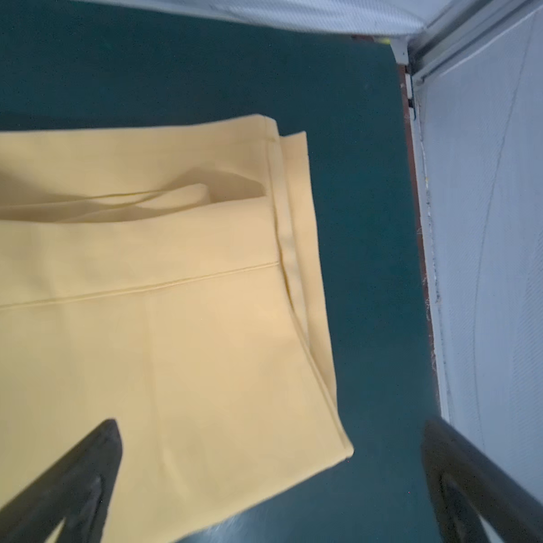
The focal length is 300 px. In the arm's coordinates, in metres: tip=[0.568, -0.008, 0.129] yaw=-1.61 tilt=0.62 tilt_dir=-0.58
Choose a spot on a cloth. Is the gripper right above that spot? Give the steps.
Cloth: at (66, 279)
Where the gripper would land: (213, 365)
Error right in the image ≈ -0.073 m
Error up in the image ≈ 0.045 m
Image right, in the arm's axes = (cos(yaw), sin(yaw)) = (cos(-1.61), sin(-1.61)) = (-0.039, -0.999)
Image up, in the arm's axes = (-sin(yaw), cos(yaw)) = (0.999, -0.039)
Move = error right * image right + error up * image up = -0.073 * (-0.039, -0.999) + 0.045 * (0.999, -0.039) = (0.048, 0.071) m
Goal = tip + move = (0.568, -0.008) + (0.048, 0.071) = (0.616, 0.063) m
Length of the move = sqrt(0.048^2 + 0.071^2) = 0.086 m
Lined up (within 0.02 m)? 0.086 >= 0.02, so no
